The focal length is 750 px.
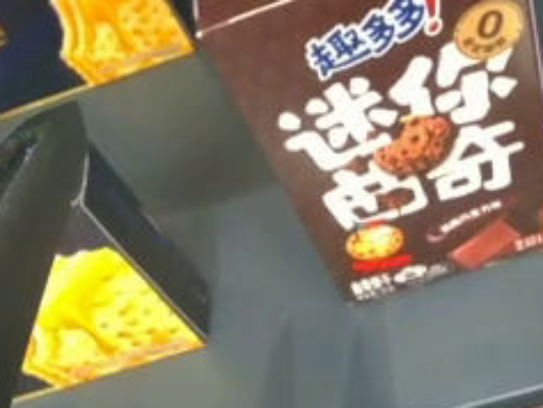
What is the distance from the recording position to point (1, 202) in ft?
0.334

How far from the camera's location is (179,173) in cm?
40.0

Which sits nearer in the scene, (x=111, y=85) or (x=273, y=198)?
(x=273, y=198)

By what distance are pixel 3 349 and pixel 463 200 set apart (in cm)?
19.7

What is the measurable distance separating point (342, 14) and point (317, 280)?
0.511 feet

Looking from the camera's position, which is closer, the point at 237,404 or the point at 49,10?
the point at 237,404

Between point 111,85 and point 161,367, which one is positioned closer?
point 161,367

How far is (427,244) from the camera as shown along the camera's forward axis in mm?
283

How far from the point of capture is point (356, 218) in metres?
0.266

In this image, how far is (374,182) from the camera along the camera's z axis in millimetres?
251

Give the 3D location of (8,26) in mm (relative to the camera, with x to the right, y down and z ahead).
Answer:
(-149, -102, 434)

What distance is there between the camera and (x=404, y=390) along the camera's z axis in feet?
0.940

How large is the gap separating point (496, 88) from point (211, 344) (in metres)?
0.171

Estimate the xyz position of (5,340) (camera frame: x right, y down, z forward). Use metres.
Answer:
(-0.034, 0.017, 0.100)

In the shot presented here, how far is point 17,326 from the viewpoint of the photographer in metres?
0.104

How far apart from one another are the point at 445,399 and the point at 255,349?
84mm

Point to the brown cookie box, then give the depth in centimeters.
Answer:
(392,102), 22.4 centimeters

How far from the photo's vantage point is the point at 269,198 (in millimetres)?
369
